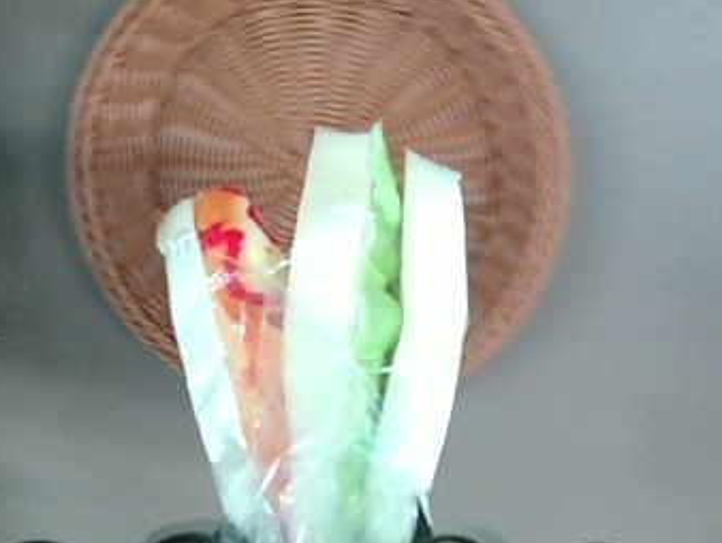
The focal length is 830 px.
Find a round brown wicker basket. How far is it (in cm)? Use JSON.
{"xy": [287, 28], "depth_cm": 50.9}
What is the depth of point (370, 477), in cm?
12.8
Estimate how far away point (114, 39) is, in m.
0.473
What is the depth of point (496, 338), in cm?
50.6
